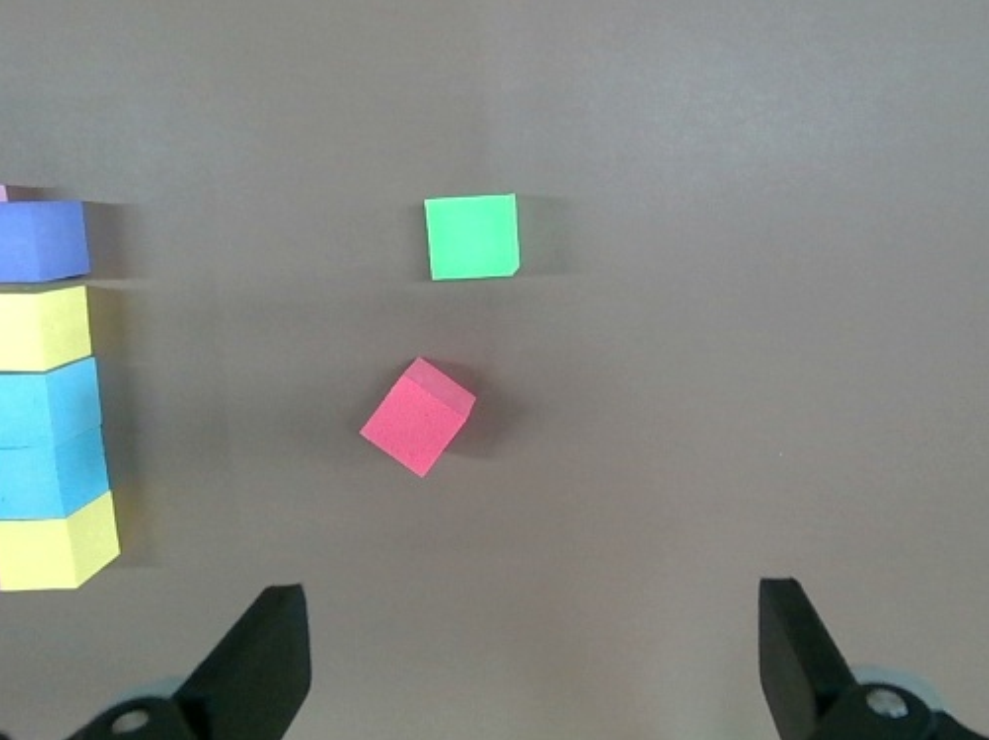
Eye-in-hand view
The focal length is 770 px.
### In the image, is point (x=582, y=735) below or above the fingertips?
In the image, point (x=582, y=735) is below the fingertips.

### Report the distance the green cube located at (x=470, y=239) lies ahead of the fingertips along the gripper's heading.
Estimated 0.413 m.

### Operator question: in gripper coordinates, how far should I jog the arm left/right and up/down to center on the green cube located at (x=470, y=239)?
The sideways and vertical offset from the gripper's axis to the green cube located at (x=470, y=239) is 0.070 m to the left and 0.070 m up.

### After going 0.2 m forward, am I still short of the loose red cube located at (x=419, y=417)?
yes

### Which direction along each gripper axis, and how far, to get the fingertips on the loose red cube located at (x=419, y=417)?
It's 0.112 m to the left, 0.066 m down and 0.418 m forward.

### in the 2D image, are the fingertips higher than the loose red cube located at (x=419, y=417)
No.

